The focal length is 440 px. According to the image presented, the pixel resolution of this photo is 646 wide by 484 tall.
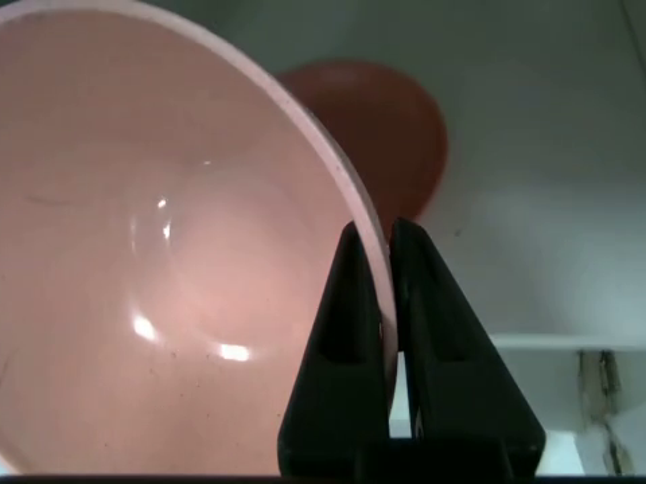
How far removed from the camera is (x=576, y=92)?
257 millimetres

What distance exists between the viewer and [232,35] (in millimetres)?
367

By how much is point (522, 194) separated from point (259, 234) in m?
0.16

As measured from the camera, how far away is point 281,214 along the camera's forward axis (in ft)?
0.52

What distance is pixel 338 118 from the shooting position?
0.29m

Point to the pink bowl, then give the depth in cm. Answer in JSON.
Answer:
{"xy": [128, 242], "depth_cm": 17.9}

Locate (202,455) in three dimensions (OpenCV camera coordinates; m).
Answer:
(-0.043, 0.076, 0.158)

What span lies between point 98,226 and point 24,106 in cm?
5.0

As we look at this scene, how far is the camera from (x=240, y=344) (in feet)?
0.57

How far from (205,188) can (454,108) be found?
180mm

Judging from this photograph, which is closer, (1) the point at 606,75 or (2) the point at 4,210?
(2) the point at 4,210

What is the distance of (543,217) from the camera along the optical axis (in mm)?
231

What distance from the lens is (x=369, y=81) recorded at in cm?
29.0

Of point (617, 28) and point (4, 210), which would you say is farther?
point (617, 28)

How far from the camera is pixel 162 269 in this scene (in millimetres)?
181

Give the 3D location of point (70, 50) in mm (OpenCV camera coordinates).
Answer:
(-68, -52, 123)

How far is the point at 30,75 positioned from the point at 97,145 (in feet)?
0.10
